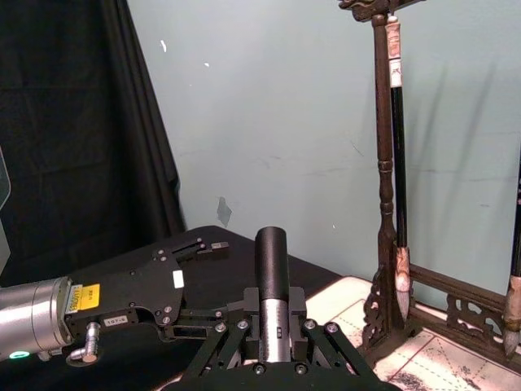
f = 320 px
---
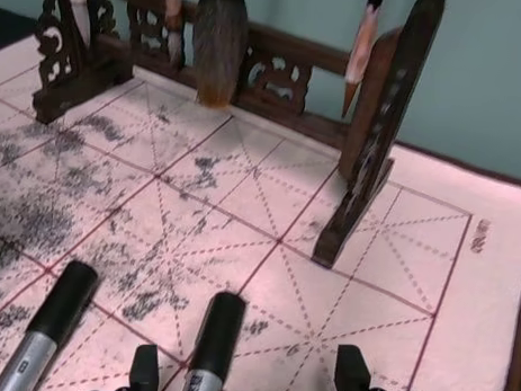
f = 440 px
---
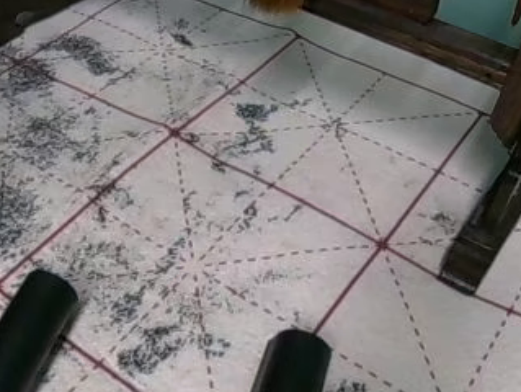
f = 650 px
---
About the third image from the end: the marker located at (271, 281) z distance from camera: 16 centimeters
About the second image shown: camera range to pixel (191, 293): 25 centimeters
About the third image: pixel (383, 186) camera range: 26 centimeters
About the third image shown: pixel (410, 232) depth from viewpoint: 25 centimeters
